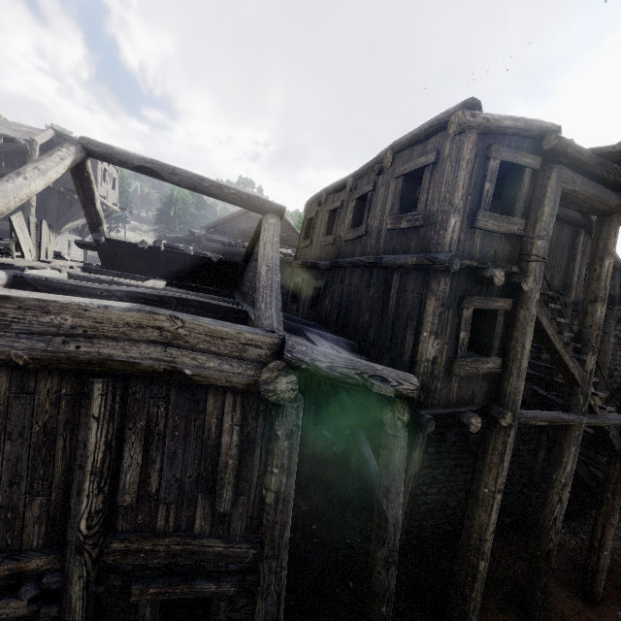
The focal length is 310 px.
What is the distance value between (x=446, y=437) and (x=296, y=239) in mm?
17997

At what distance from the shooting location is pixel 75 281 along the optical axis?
226 inches

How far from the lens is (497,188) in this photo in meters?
8.36

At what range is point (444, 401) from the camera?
5988 millimetres

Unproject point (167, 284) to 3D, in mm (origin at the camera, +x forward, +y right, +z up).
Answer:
(9789, -4512, 811)

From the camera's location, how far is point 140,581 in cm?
409

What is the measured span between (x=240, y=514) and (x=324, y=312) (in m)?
6.42

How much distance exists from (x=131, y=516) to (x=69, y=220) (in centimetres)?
2084

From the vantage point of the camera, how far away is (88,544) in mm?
3795

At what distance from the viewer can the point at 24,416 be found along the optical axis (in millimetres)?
3570

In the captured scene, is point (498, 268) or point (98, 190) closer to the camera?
point (498, 268)

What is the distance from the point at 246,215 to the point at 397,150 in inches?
641

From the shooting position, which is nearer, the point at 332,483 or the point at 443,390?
the point at 443,390

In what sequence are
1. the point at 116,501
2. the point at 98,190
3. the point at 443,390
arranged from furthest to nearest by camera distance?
1. the point at 98,190
2. the point at 443,390
3. the point at 116,501

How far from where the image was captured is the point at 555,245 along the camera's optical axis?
9.56 metres

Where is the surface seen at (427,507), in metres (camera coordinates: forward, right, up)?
(8.87, 3.34, -5.64)

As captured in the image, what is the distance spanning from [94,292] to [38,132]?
18.5 meters

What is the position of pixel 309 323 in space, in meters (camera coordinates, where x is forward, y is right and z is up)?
(9.20, -0.04, -0.39)

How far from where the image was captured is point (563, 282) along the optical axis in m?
9.92

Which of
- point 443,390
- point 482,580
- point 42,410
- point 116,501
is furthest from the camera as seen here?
point 482,580

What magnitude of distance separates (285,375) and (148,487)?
2.28m

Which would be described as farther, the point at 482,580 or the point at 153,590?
the point at 482,580

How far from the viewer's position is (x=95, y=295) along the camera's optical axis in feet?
18.3
